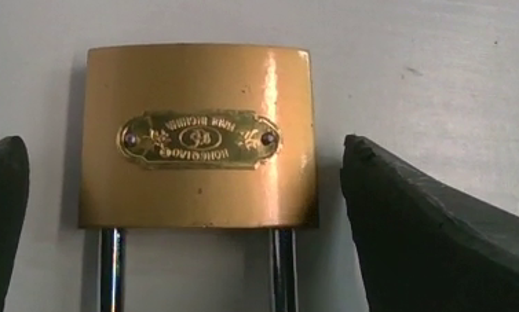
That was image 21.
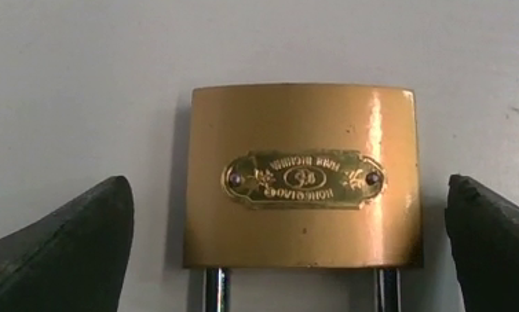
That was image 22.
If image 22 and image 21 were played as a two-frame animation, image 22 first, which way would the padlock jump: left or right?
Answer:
left
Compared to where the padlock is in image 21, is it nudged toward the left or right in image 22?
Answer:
right
